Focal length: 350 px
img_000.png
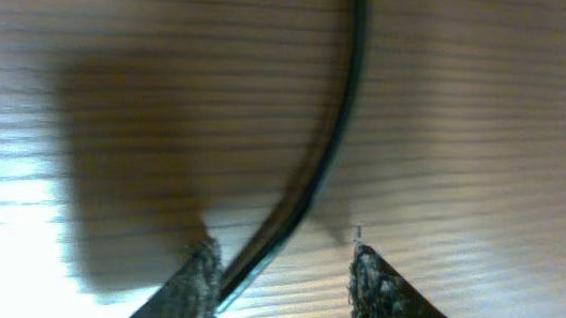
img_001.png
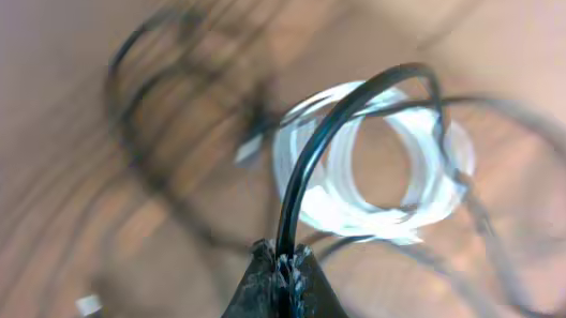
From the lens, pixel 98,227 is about 22 cm away.
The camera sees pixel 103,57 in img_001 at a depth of 25 cm.
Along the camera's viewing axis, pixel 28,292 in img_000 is 8 cm out.
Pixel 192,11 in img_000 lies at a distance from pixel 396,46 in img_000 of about 6 cm.
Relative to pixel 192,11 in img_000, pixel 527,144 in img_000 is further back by 5 cm.
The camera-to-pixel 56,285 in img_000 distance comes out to 9 cm.
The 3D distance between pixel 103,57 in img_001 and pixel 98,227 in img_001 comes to 12 cm.
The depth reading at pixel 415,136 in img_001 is 27 cm.
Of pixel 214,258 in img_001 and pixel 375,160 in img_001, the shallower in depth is pixel 214,258 in img_001.
